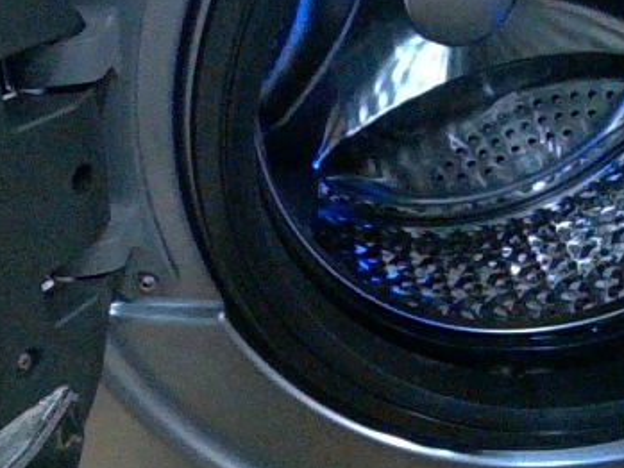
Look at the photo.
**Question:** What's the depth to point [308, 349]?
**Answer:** 15.1 inches

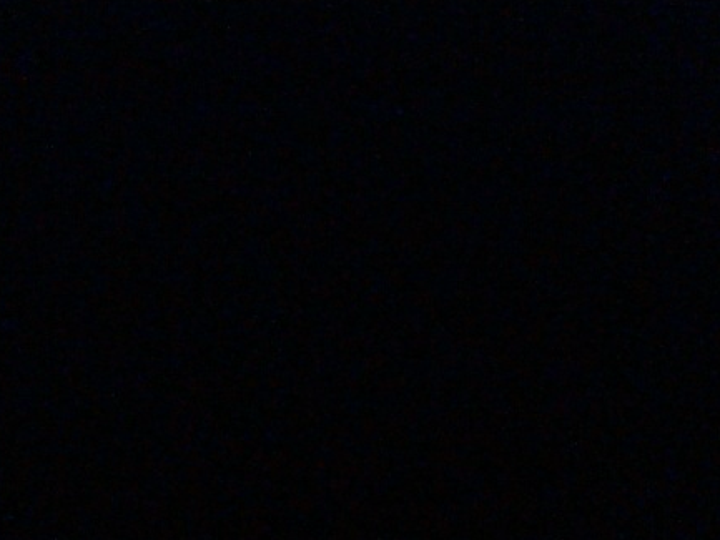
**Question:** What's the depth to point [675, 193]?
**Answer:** 0.9 inches

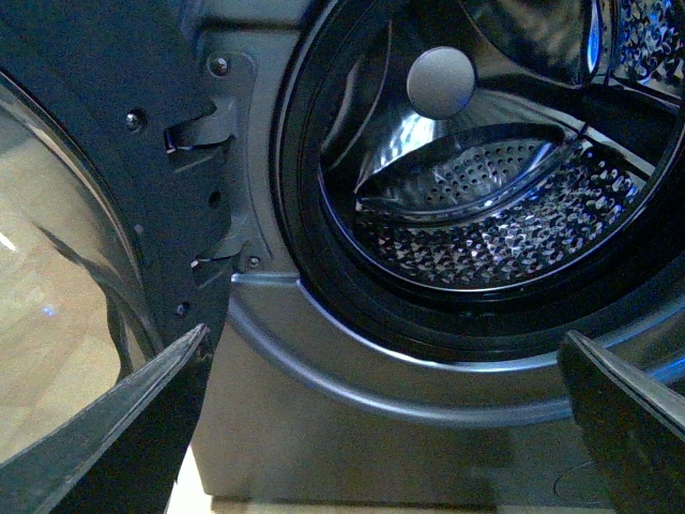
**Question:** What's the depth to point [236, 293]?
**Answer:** 14.5 inches

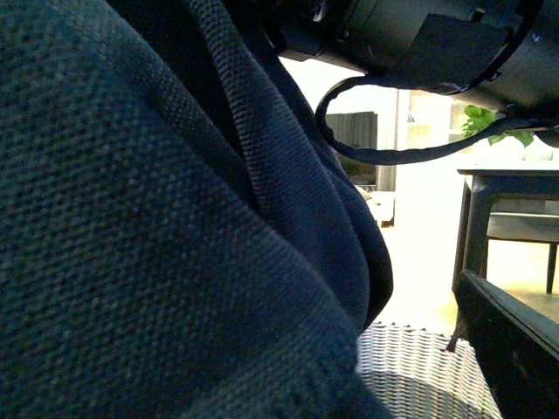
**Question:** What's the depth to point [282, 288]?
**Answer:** 2.5 inches

